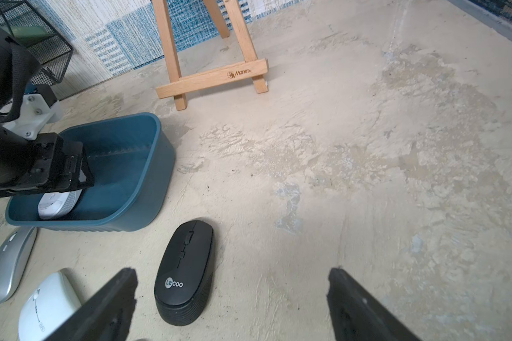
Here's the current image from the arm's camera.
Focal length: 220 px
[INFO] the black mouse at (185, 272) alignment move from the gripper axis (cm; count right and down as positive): [-5, 11]
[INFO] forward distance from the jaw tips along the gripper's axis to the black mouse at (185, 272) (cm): 9
